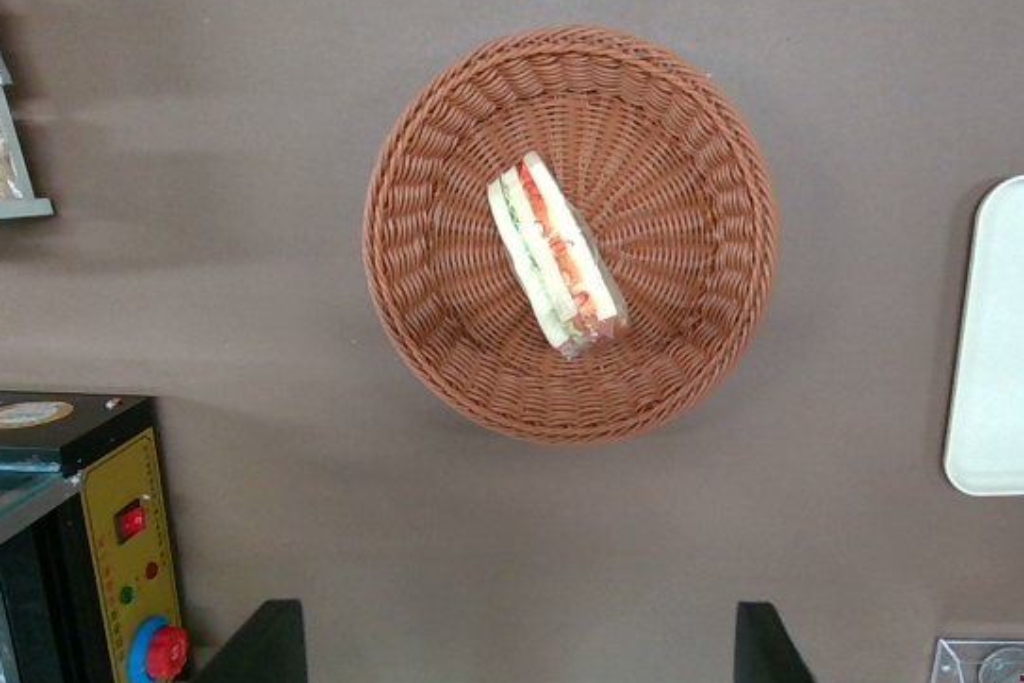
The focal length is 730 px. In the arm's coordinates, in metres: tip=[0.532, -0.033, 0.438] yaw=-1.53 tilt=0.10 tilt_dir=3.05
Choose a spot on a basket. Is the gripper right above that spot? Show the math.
Basket: pixel (653, 155)
Spot straight below the gripper: (564, 335)
Gap right in the image ~ 0.065 m
Gap up in the image ~ 0.111 m
Image right, in the arm's axes = (cos(yaw), sin(yaw)) = (cos(-1.53), sin(-1.53)) = (0.041, -0.999)
Image up, in the arm's axes = (-sin(yaw), cos(yaw)) = (0.999, 0.041)
Move = gap right * image right + gap up * image up = 0.065 * (0.041, -0.999) + 0.111 * (0.999, 0.041) = (0.114, -0.060) m
New position = tip + move = (0.532, -0.033) + (0.114, -0.060) = (0.646, -0.093) m
Length of the move = sqrt(0.114**2 + (-0.060)**2) = 0.129 m
Lined up (within 0.02 m)? 0.129 >= 0.02, so no
